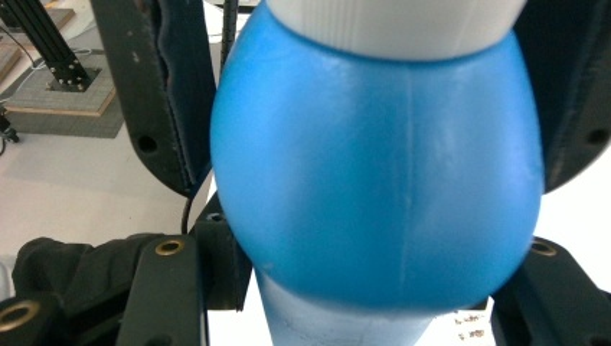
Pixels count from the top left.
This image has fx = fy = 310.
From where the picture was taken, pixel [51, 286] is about 13 inches away.
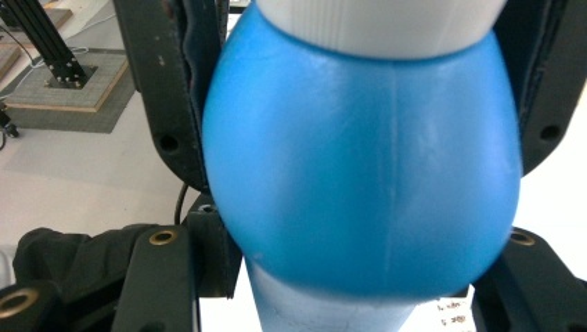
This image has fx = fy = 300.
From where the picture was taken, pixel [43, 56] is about 51 inches away.
